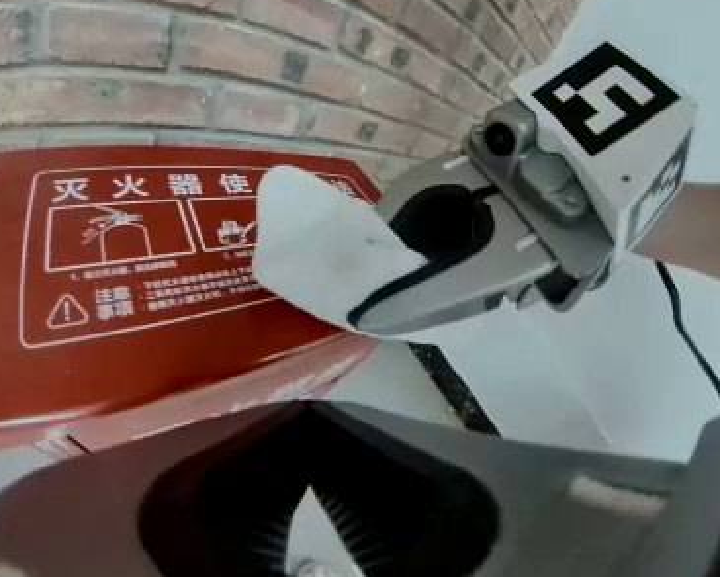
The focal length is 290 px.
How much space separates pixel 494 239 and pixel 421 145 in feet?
1.530

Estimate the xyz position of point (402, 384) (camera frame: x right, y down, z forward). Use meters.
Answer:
(0.127, 0.282, 0.876)

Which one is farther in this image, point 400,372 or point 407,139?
point 400,372

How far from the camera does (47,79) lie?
0.420ft

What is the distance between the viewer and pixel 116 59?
0.159 metres

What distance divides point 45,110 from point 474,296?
36.9 centimetres

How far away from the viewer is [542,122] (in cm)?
12.2

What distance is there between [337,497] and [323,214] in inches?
4.59

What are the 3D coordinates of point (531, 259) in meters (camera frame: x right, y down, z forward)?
(0.082, -0.012, 0.136)

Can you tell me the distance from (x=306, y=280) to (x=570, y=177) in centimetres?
14.0

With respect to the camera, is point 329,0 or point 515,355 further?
point 515,355

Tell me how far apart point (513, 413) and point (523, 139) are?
0.847 metres

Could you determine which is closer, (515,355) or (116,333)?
(116,333)

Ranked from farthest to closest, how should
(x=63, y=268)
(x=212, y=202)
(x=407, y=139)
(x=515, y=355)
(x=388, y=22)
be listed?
(x=515, y=355)
(x=407, y=139)
(x=388, y=22)
(x=212, y=202)
(x=63, y=268)

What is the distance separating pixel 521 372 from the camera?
29.69 inches

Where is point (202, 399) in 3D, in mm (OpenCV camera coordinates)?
(-82, 62, 141)

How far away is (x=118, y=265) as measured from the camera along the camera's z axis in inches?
4.86

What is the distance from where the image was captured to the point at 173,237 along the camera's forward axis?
151 millimetres

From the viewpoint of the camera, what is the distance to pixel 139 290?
12.5cm

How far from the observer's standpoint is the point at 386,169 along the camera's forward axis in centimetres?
53.2

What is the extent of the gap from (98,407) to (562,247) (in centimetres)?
21.7

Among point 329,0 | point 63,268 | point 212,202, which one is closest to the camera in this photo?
point 63,268

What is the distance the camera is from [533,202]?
140 millimetres
